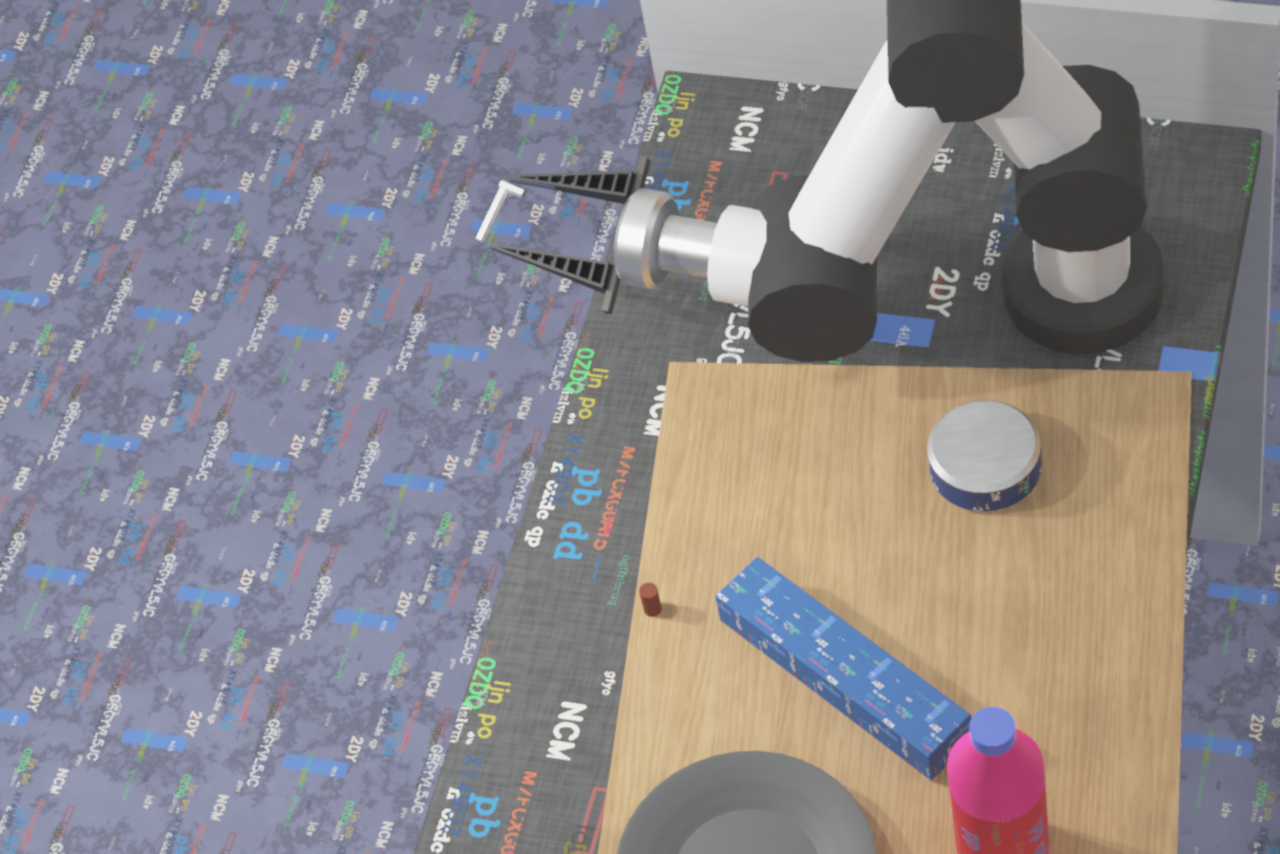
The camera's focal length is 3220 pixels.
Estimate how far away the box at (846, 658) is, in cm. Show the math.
Actual size: about 5.4 cm
Opposite edges: (819, 695), (864, 636)
Apparent size = sqrt((864 - 819)^2 + (695 - 636)^2) = 74 px
Depth = focal length * actual size / apparent size = 3220 * 5.4 / 74 = 235.0 cm
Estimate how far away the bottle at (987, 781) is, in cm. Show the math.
Actual size: about 6.3 cm
Opposite edges: (949, 784), (1044, 778)
Apparent size = sqrt((1044 - 949)^2 + (784 - 778)^2) = 95 px
Depth = focal length * actual size / apparent size = 3220 * 6.3 / 95 = 213.5 cm
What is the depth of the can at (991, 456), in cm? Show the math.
Actual size: about 8.4 cm
Opposite edges: (928, 456), (1041, 456)
Apparent size = 1041 - 928 = 113 px
Depth = focal length * actual size / apparent size = 3220 * 8.4 / 113 = 239.4 cm
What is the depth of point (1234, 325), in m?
2.827
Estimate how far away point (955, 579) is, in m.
2.393
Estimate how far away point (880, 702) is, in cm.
229.9
